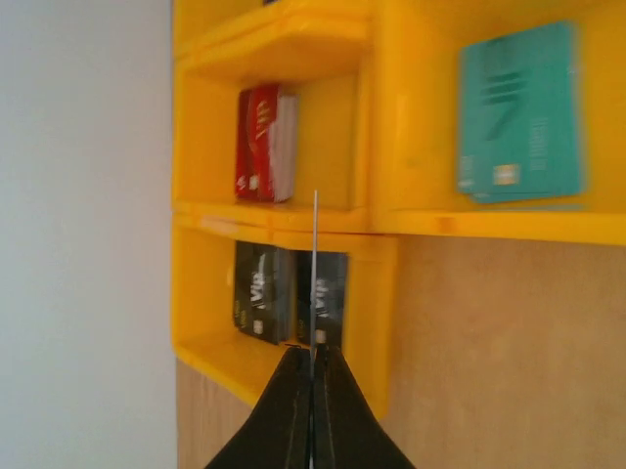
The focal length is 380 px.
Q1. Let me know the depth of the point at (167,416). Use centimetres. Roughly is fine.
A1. 48 cm

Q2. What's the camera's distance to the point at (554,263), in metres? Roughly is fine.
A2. 0.20 m

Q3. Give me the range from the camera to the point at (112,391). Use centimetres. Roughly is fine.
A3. 43 cm

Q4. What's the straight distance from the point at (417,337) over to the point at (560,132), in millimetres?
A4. 148 mm

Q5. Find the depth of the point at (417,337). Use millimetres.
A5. 255 mm

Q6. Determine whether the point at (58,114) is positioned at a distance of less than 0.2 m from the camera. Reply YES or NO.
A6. NO

